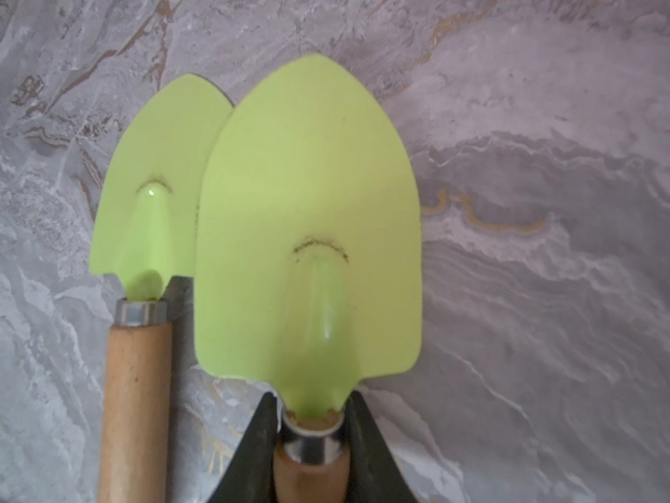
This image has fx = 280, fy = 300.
**Is pixel (248, 476) more than 10 centimetres from where the picture was taken? True or false?**
false

**Estimate how far pixel (9, 107) lies from pixel (258, 349) in the physical scene. (Unit: centimeters) Just the number.**
20.7

**Let me know the depth of pixel (9, 107). (Unit: centimeters) Just the number.**
14.6

**Is pixel (6, 287) further away from the camera than pixel (258, 349)? True or false?**
true

**the depth at pixel (49, 42) (centimeters)? Just the number.**
14.5

